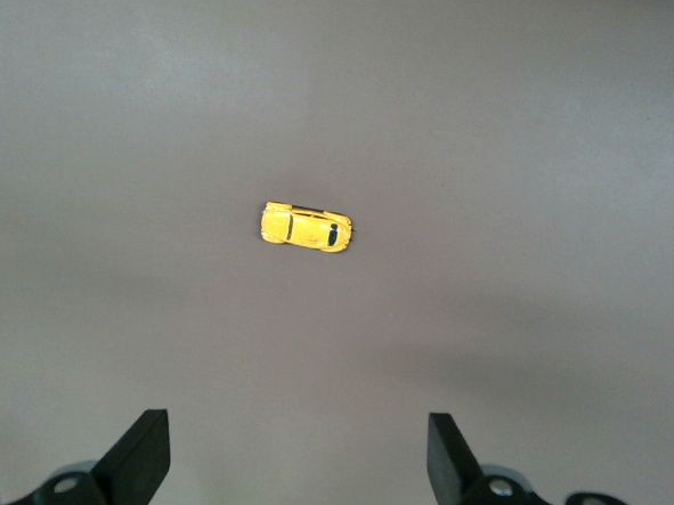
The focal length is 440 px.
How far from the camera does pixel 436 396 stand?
568mm

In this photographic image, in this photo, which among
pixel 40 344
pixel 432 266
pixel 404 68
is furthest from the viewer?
pixel 40 344

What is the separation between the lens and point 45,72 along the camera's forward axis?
0.517 meters

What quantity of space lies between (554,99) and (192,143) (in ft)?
1.373

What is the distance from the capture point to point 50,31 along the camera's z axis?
508 millimetres

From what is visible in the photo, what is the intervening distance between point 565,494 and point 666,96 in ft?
1.664

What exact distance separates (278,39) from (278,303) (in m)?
0.311

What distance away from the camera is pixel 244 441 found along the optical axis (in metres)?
0.596

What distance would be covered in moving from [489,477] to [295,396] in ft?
1.623

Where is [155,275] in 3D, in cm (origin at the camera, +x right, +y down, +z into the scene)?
(-23.1, 2.9, 55.8)

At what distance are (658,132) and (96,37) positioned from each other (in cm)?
64.8

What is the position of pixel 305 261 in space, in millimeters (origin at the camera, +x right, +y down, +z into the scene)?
(-40, 11, 546)

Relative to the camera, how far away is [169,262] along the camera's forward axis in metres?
0.554

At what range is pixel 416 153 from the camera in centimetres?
51.5

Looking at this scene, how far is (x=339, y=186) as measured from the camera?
0.526 m

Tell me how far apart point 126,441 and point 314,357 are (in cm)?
45.3

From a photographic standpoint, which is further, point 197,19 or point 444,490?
point 197,19

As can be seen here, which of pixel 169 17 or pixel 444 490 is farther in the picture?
pixel 169 17

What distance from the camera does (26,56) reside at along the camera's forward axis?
515 mm

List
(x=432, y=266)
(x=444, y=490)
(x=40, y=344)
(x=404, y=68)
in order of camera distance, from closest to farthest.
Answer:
(x=444, y=490) < (x=404, y=68) < (x=432, y=266) < (x=40, y=344)

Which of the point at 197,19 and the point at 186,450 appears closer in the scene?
the point at 197,19

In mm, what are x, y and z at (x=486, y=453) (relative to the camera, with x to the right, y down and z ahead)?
(198, 266, 579)

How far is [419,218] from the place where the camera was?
0.528 metres
